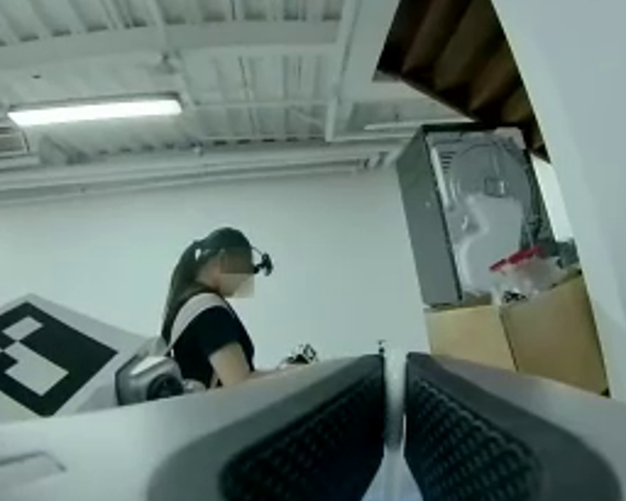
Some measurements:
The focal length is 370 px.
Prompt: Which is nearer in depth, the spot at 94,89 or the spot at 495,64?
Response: the spot at 495,64

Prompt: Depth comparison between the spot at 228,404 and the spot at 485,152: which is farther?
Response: the spot at 485,152

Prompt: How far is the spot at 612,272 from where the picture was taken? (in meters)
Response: about 0.56 m

